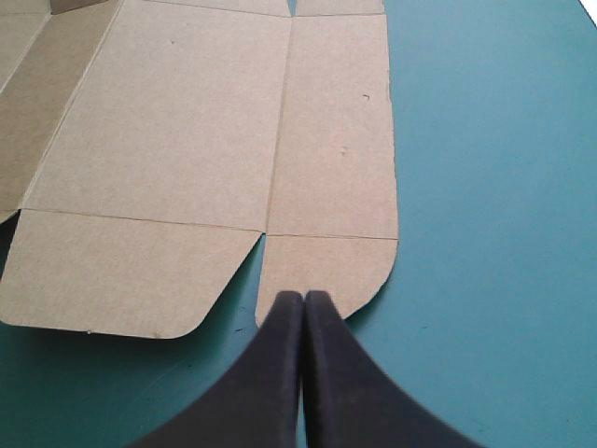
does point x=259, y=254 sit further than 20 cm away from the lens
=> yes
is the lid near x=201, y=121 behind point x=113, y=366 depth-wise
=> yes
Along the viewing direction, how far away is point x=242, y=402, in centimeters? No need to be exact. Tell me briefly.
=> The range from the camera to point x=242, y=402 is 7 cm.
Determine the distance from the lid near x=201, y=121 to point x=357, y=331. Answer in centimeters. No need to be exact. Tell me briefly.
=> The segment joining the lid near x=201, y=121 and point x=357, y=331 has a length of 23 cm.
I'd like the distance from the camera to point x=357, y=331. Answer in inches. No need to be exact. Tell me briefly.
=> Seen from the camera, point x=357, y=331 lies at a depth of 12 in.
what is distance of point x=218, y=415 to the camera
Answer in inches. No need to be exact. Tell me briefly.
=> Point x=218, y=415 lies at roughly 3 in from the camera.
